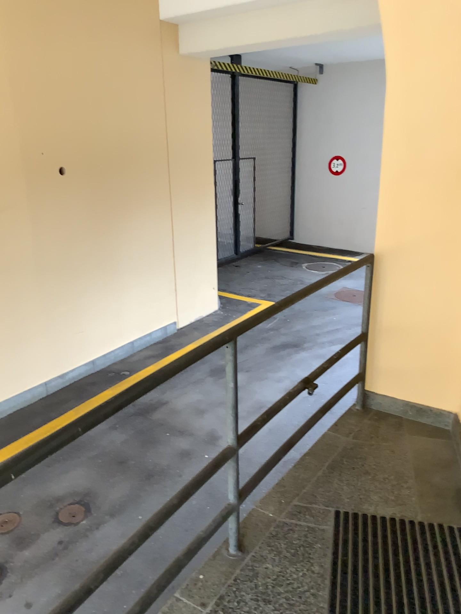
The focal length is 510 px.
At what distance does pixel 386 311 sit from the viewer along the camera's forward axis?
2867 mm

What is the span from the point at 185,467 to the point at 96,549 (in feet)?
3.20

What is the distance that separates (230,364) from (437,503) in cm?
119

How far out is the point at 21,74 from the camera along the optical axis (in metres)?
4.53

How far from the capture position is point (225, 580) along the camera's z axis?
185 centimetres

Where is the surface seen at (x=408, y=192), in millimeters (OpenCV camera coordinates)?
(923, -561, 2627)

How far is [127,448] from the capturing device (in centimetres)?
415

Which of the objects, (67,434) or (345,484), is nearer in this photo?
(67,434)

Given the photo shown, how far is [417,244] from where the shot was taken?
2674 millimetres

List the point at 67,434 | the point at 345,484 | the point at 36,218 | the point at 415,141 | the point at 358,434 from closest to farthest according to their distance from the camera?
the point at 67,434
the point at 345,484
the point at 415,141
the point at 358,434
the point at 36,218

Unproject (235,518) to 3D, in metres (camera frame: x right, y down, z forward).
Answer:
(0.02, 0.87, 2.03)

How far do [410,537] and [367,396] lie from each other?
1129mm

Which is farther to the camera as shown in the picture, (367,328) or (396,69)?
(367,328)

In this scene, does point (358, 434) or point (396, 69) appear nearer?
point (396, 69)

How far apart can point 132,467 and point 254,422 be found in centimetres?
229

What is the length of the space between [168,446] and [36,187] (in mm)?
2710

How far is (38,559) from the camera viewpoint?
10.2ft

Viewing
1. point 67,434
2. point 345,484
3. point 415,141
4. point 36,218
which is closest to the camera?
point 67,434

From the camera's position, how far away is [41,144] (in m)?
4.80

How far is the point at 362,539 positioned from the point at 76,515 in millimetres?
2206

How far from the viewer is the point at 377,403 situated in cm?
308

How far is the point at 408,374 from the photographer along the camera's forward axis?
292 centimetres

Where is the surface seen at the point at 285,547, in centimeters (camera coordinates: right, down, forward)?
(22, 98, 201)
